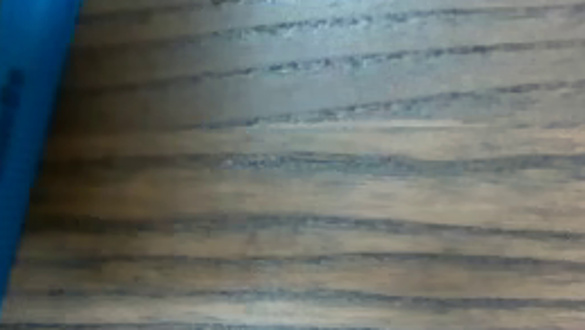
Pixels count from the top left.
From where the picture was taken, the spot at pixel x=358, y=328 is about 122 mm away.
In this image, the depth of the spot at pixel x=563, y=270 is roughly 126 mm.
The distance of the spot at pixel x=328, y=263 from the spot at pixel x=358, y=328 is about 12 mm.
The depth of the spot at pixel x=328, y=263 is 119 mm.
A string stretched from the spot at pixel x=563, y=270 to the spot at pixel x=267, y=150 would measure 52 mm.
